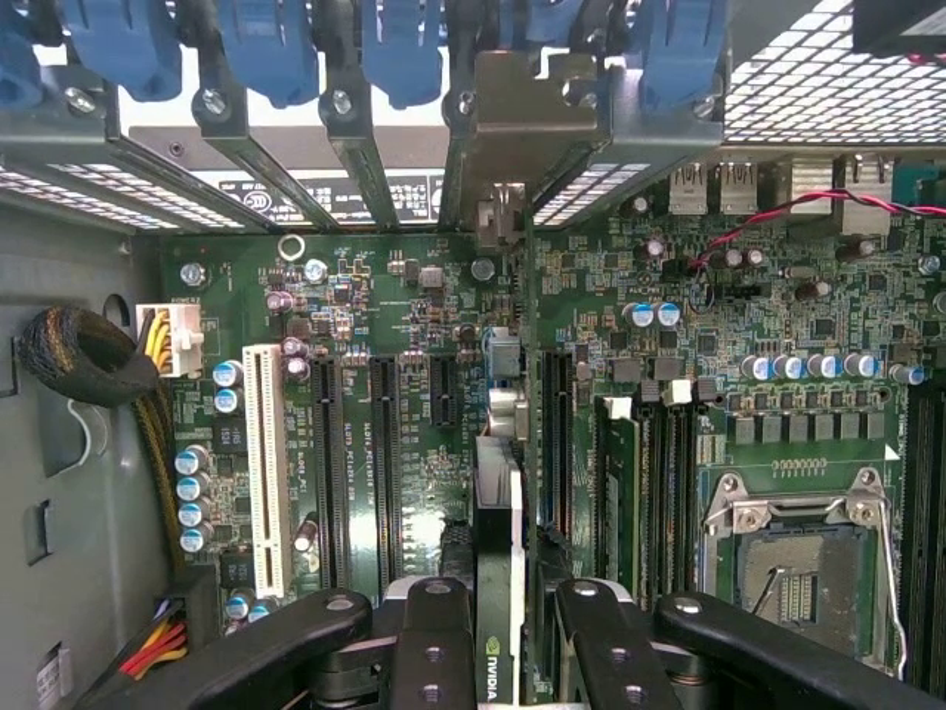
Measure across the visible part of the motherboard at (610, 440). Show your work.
Actual size ≈ 27.3 cm
Edge pixels: (176, 433), (906, 445)
Size in the image = sqrt((906 - 176)^2 + (445 - 433)^2) = 730 px
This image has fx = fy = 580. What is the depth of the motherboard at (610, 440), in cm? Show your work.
Depth = focal length * actual size / size in the image = 580 * 27.3 / 730 = 21.7 cm
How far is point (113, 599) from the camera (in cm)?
17.6
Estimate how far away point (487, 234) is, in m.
0.14
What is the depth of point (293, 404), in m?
0.20
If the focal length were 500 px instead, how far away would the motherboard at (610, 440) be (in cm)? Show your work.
Depth = focal length * actual size / size in the image = 500 * 27.3 / 730 = 18.7 cm
